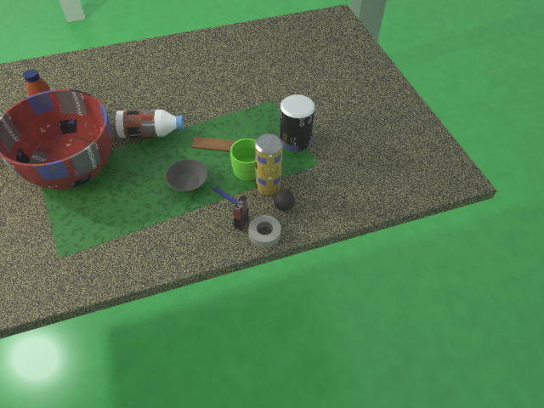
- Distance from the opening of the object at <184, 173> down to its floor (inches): 1 in
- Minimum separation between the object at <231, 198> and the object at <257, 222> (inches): 2 in
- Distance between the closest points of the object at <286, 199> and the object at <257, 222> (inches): 1 in
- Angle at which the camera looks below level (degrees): 53°
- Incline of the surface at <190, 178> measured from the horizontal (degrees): 1°
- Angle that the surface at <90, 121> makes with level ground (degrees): 69°
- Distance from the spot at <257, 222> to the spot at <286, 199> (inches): 3 in
